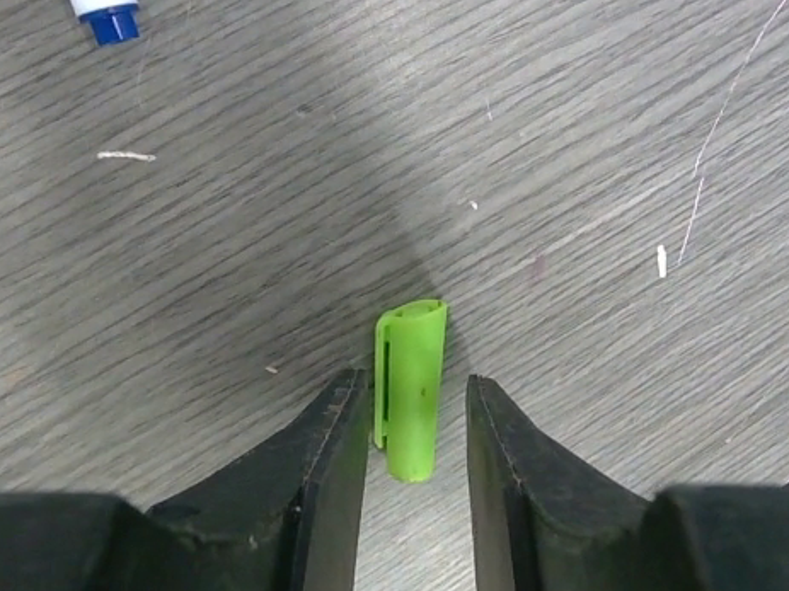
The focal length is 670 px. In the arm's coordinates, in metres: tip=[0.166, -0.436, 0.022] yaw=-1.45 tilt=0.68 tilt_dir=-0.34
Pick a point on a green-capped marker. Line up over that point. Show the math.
Green-capped marker: pixel (409, 350)
Where the gripper would land: (412, 385)
Error right in the picture ≈ -0.003 m
Error up in the picture ≈ 0.010 m
Picture right, in the arm's axes = (cos(yaw), sin(yaw)) = (cos(-1.45), sin(-1.45)) = (0.121, -0.993)
Picture up, in the arm's axes = (-sin(yaw), cos(yaw)) = (0.993, 0.121)
Move = error right * picture right + error up * picture up = -0.003 * (0.121, -0.993) + 0.010 * (0.993, 0.121) = (0.010, 0.004) m
Target = tip + move = (0.166, -0.436) + (0.010, 0.004) = (0.176, -0.432) m
Length of the move = sqrt(0.010^2 + 0.004^2) = 0.011 m
Lined up before the move (within 0.02 m)? 0.011 < 0.02, so yes
